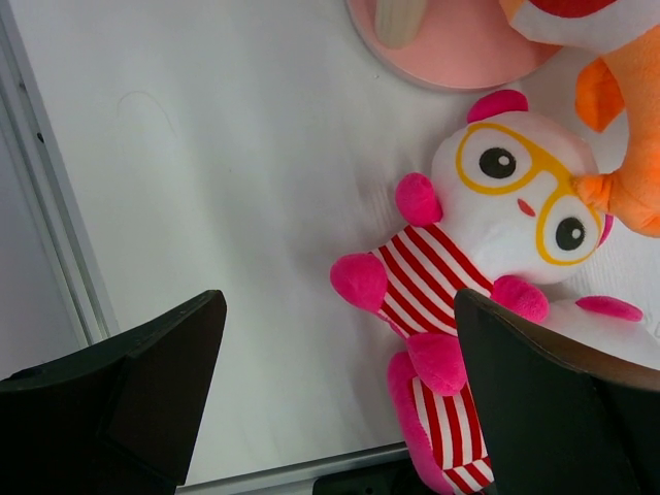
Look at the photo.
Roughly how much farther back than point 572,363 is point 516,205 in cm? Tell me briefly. Roughly 17 cm farther from the camera.
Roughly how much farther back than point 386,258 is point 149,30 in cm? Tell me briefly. Roughly 4 cm farther from the camera.
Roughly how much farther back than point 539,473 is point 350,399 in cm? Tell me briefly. Roughly 26 cm farther from the camera.
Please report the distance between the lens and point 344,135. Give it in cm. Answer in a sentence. The depth is 32 cm.
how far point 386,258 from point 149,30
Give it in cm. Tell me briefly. Approximately 26 cm.
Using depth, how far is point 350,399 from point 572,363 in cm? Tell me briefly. roughly 29 cm
